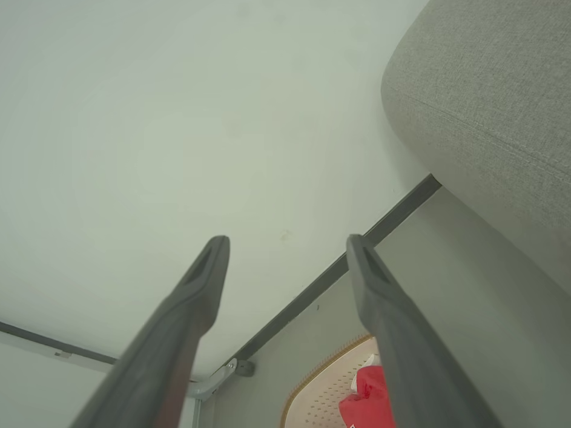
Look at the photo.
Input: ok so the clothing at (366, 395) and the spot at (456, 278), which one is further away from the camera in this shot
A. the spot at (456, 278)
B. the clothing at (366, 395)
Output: A
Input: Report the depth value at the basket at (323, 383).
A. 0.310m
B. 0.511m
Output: B
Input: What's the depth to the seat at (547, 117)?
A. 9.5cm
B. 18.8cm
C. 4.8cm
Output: B
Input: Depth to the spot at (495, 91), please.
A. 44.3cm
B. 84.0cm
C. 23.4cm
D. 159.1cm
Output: C
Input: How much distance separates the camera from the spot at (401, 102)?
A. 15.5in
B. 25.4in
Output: A
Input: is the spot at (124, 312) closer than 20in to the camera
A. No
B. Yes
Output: A
